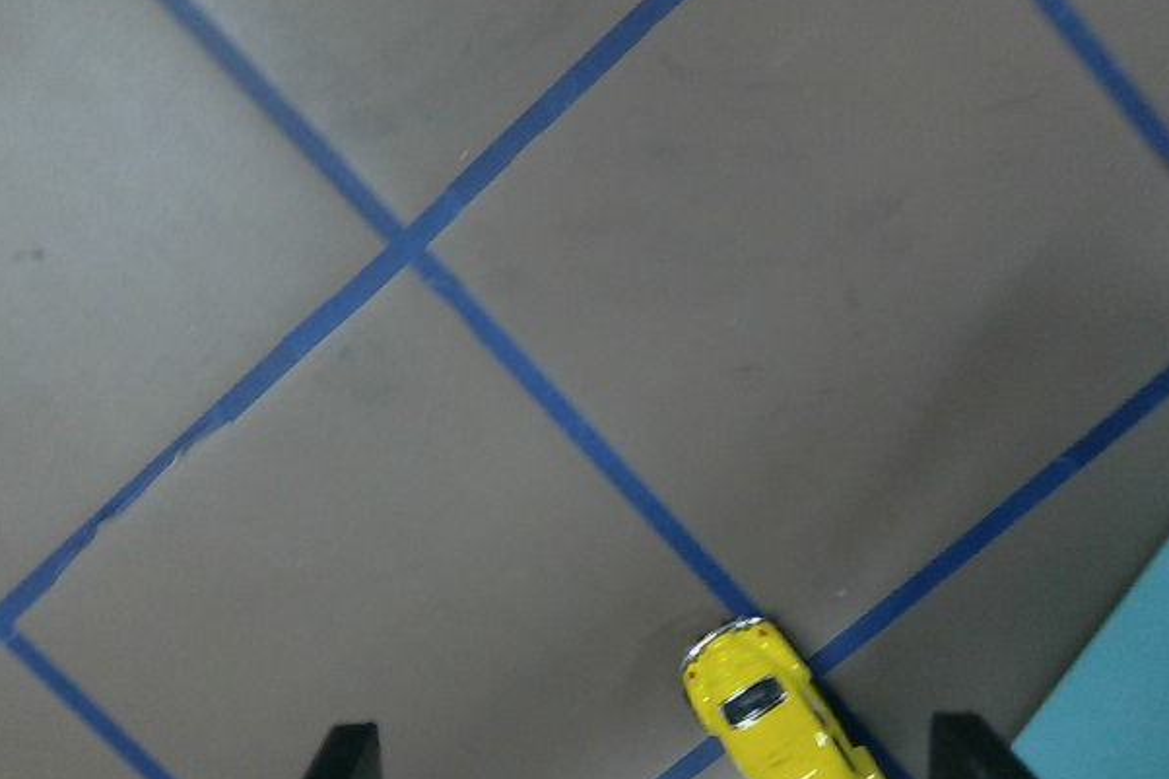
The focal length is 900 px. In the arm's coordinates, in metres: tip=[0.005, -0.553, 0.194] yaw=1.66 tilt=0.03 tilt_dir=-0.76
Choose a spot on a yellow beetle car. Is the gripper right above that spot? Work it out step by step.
Yellow beetle car: pixel (754, 694)
Spot straight below the gripper: (627, 491)
Offset right in the image ≈ 0.048 m
Offset up in the image ≈ -0.078 m
Image right, in the arm's axes = (cos(yaw), sin(yaw)) = (cos(1.66), sin(1.66)) = (-0.089, 0.996)
Image up, in the arm's axes = (-sin(yaw), cos(yaw)) = (-0.996, -0.089)
Move = offset right * image right + offset up * image up = 0.048 * (-0.089, 0.996) + (-0.078) * (-0.996, -0.089) = (0.073, 0.055) m
New position = tip + move = (0.005, -0.553) + (0.073, 0.055) = (0.078, -0.498) m
Length of the move = sqrt(0.073^2 + 0.055^2) = 0.091 m
Lined up (within 0.02 m)? 0.091 >= 0.02, so no
